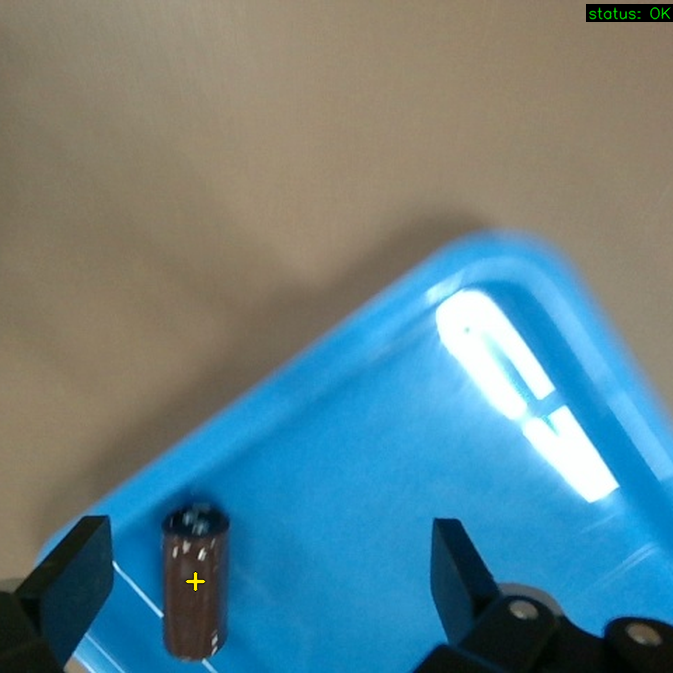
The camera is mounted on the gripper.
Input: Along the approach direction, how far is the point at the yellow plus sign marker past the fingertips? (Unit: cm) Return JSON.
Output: {"value_cm": 6}
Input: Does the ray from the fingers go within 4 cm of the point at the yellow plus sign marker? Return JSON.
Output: {"value": false}
